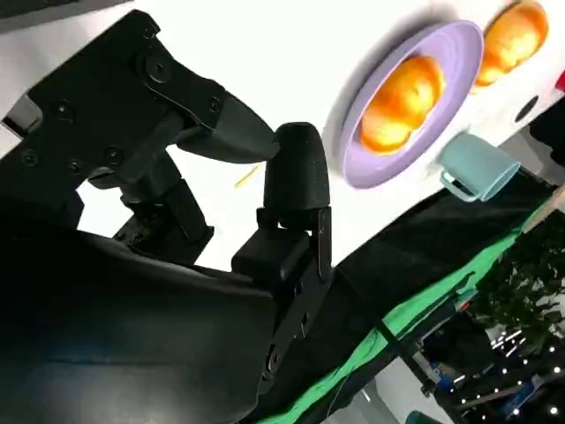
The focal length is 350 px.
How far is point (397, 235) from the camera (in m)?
1.03
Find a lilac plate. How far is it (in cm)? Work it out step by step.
Pixel: (454, 43)
Edge pixels: (341, 168), (479, 30)
Size in the image = sqrt((479 - 341)^2 + (168 - 30)^2) = 195 px
Physical size ≈ 18.1 cm
Depth = focal length * physical size / size in the image = 350 * 18.1 / 195 = 32.5 cm
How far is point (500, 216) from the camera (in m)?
1.05
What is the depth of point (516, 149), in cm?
187.1
